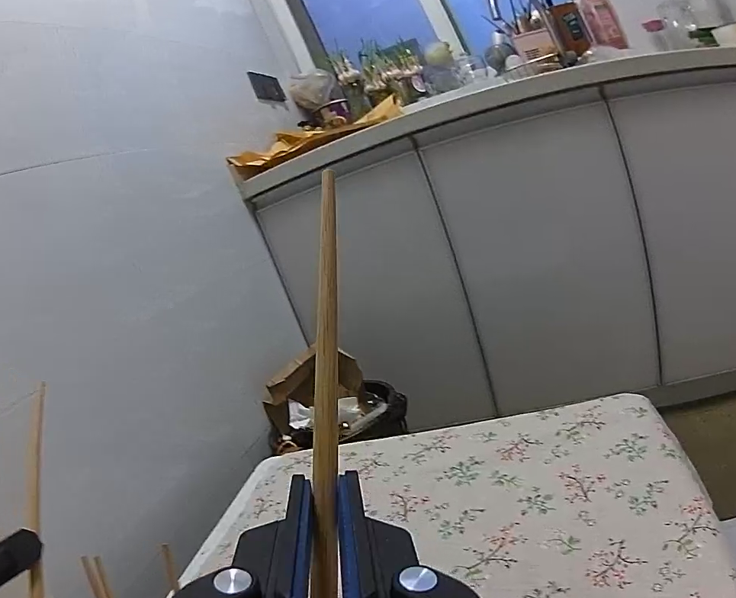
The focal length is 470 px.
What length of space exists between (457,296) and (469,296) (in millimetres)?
25

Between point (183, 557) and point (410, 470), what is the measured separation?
1.282ft

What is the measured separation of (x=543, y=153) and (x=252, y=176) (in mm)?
629

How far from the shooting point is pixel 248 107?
1.178 meters

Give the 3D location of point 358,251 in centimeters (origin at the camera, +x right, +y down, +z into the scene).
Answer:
(-1.9, -10.4, 102.3)

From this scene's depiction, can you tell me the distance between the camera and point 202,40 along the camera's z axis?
3.448 ft

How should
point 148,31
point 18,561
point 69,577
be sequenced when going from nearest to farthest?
point 18,561, point 69,577, point 148,31

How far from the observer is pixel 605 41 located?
3.880 ft

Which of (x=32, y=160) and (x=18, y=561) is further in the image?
(x=32, y=160)

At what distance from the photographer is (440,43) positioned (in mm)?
1387

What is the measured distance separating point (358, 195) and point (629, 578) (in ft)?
2.799

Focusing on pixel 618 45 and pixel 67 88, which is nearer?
pixel 67 88

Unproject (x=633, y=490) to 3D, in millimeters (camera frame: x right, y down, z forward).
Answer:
(273, 178, 390)

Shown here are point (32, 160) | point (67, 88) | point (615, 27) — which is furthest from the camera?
point (615, 27)

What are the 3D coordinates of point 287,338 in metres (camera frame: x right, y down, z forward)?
(-0.184, 0.088, 1.060)

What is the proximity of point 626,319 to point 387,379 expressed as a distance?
56.6 cm

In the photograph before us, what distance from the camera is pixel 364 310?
1062mm

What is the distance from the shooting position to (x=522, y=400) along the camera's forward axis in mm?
1014

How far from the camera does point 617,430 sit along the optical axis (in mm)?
484

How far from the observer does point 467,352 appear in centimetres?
102.0

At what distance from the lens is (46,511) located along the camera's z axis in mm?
438

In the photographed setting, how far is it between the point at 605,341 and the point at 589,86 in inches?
20.76

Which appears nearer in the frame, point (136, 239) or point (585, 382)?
point (136, 239)
